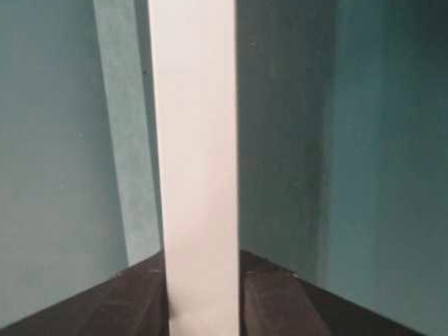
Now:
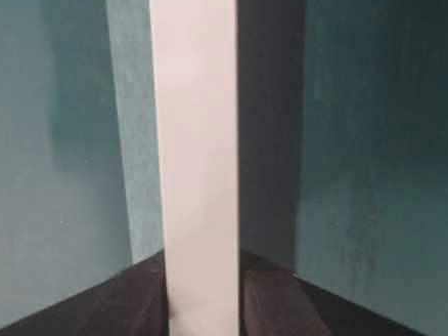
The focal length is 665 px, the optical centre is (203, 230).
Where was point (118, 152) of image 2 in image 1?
[106, 126]
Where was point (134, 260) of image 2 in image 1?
[122, 221]
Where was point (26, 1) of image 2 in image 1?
out of view
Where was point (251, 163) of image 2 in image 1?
hidden
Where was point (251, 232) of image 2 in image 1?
hidden
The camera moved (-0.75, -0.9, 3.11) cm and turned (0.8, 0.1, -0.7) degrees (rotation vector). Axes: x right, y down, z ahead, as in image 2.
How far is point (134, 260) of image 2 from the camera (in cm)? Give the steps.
Match in image 1: (122, 221)
Lens distortion: small
Without the rotation = (122, 221) rotated by (-0.8, -0.1, 0.7) degrees = (121, 229)
Disparity in y = 229 - 260 = -31 px
Pixels from centre = 229 - 230 = -1 px
Depth = (focal length * move down - pixels from centre * move ahead) / disparity = (665 * (-0.9) - (-1) * 3.11) / (-31) = (-598.5 - (-3.11)) / (-31) = -595.39 / (-31) = 19.2 cm
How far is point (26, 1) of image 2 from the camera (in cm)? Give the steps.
Match in image 1: out of view, so can't triangulate
Estimated depth ~ 16.4 cm
